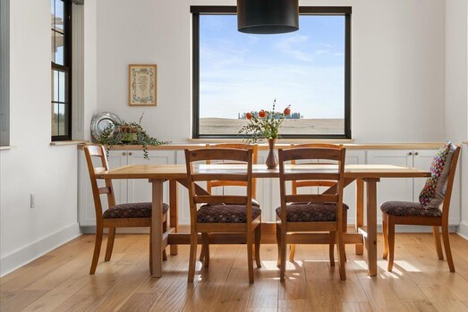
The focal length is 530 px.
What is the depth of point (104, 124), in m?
5.53
